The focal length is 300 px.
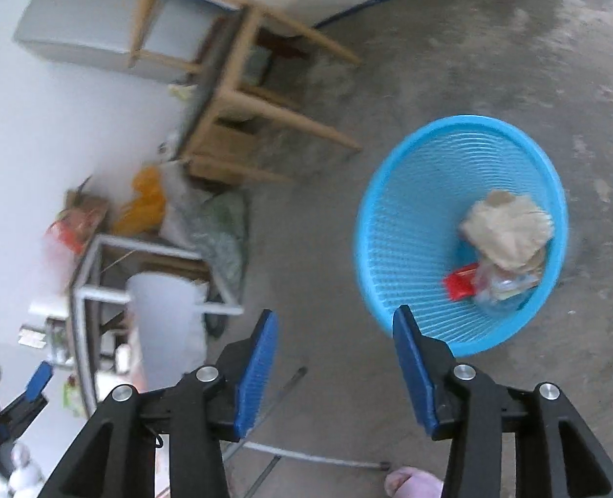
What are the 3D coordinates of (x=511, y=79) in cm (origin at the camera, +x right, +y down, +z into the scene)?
(37.3, -31.6, 39.5)

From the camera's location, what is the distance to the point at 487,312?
0.37 metres

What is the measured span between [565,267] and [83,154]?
2.49 meters

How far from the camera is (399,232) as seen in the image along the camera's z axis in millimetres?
396

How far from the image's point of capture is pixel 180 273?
1.68m

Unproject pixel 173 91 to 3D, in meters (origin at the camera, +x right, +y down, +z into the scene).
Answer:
(-0.798, -0.910, 1.465)

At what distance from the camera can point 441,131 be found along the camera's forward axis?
296 millimetres

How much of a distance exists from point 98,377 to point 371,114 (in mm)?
952

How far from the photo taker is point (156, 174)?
167.3cm

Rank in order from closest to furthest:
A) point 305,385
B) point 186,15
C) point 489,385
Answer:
point 489,385 → point 305,385 → point 186,15

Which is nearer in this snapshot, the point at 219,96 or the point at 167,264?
the point at 219,96

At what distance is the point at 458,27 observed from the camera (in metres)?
0.50

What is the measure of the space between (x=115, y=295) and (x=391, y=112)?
1086 mm

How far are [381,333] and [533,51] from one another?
66.1cm

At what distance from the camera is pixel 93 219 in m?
1.54

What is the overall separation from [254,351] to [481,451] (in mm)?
74

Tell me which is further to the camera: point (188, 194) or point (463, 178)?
point (188, 194)

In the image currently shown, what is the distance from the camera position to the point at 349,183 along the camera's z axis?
30.15 inches

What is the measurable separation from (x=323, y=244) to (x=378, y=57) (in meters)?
0.58

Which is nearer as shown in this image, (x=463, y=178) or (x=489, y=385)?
(x=489, y=385)

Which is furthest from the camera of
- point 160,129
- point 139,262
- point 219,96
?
point 160,129

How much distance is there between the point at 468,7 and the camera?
1.542ft

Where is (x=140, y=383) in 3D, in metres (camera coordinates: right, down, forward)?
(-0.209, 0.166, 0.307)
